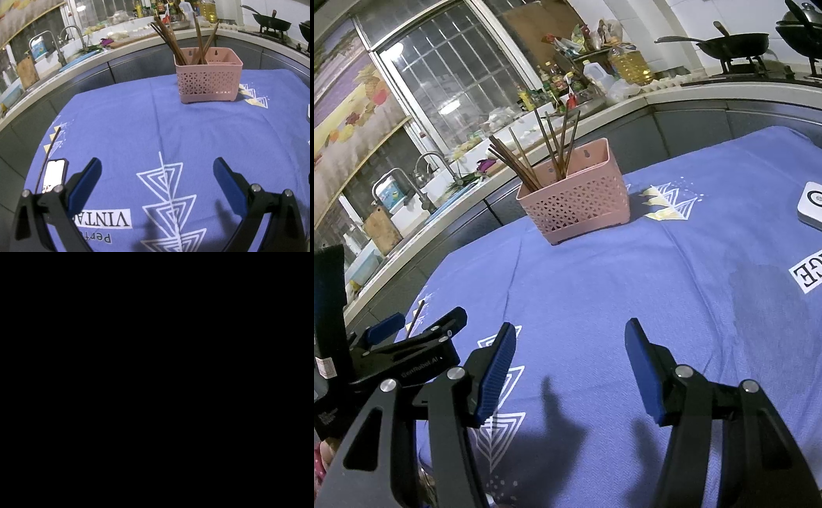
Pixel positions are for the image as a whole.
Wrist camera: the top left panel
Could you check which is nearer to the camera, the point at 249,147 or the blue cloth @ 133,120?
The point at 249,147.

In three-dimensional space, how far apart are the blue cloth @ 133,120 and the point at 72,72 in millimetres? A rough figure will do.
482 millimetres.

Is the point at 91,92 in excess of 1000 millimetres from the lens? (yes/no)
No.

